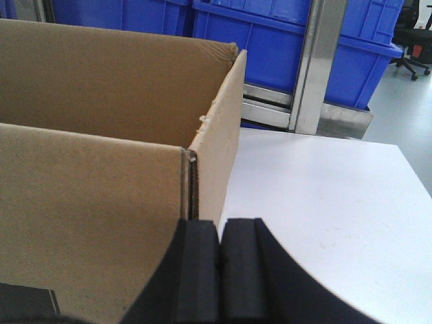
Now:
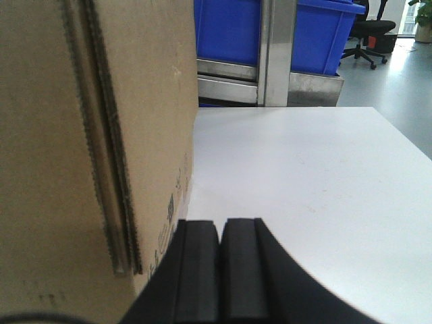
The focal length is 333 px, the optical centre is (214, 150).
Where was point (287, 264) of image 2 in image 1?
on the gripper
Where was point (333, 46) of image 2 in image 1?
[368, 81]
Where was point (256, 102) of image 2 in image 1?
[287, 128]
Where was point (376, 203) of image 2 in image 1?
[380, 247]
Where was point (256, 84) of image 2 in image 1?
[290, 111]
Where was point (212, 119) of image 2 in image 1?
[245, 141]
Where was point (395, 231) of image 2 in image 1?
[391, 277]
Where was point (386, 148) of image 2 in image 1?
[401, 192]
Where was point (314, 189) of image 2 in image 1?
[328, 226]
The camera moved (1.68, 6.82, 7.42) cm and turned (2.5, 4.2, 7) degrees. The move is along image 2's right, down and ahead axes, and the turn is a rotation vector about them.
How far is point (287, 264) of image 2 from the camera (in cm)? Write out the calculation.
Match in image 1: it moves with the camera, so can't triangulate
Depth by eye ≈ 8.1 cm
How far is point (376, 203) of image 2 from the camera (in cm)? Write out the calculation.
Match in image 1: (380, 247)
Lens distortion: small
Corrected for the turn = (380, 247) rotated by (-2.5, -4.2, -7) degrees = (363, 240)
Shift in y = 240 − 203 = 37 px
Pixels from centre = 240 − 150 = 90 px
Depth = (focal length × move down − pixels from centre × move ahead) ÷ shift = (333 × 6.82 − 90 × 7.42) ÷ 37 = (2271.06 − 667.8) ÷ 37 = 1603.26 ÷ 37 = 43.3 cm
